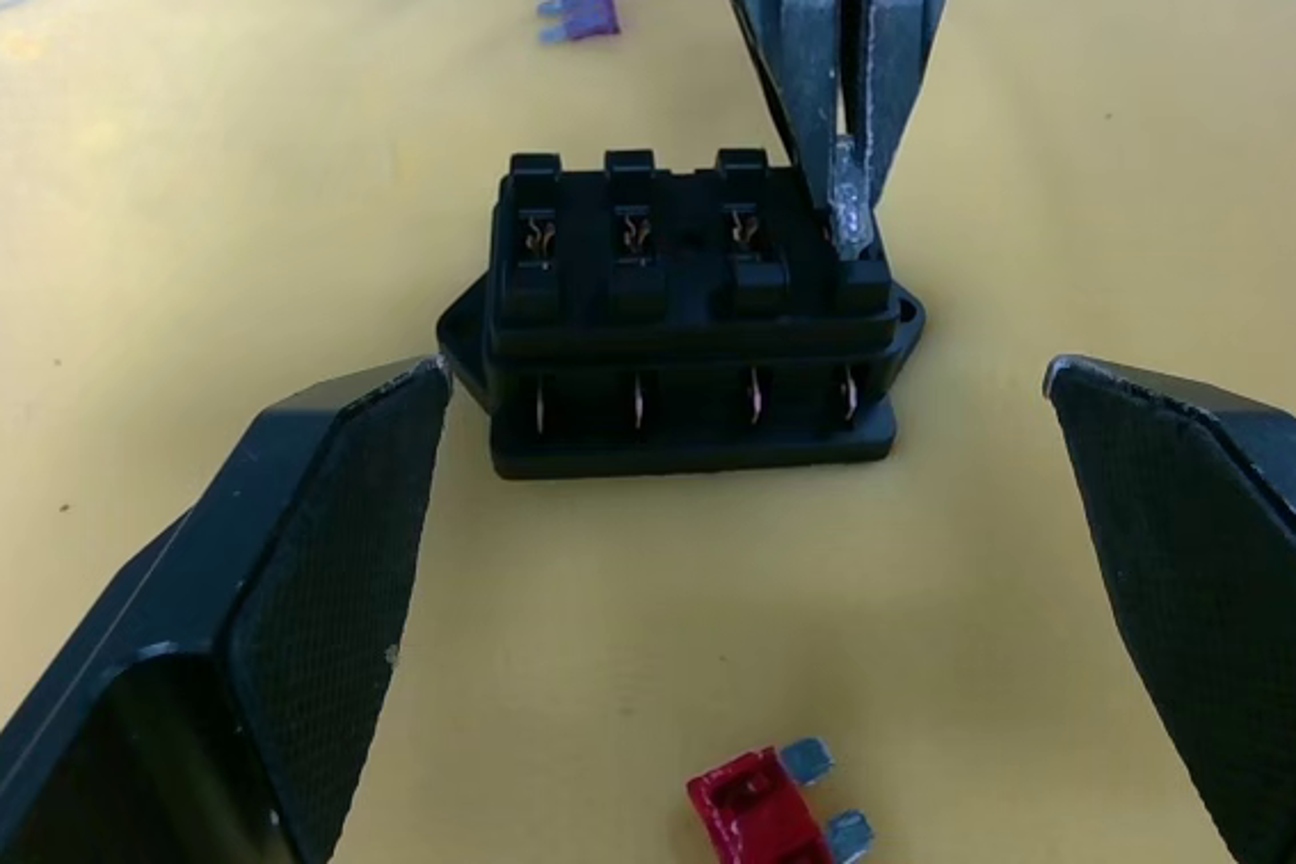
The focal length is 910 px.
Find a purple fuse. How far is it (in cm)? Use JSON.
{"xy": [584, 10], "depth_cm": 20.4}
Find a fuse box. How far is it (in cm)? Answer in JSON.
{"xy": [686, 318], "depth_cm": 13.0}
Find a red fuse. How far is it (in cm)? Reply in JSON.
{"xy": [766, 808], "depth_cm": 11.2}
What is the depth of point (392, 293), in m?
0.168
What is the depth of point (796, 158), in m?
0.135
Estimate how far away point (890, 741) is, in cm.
11.4
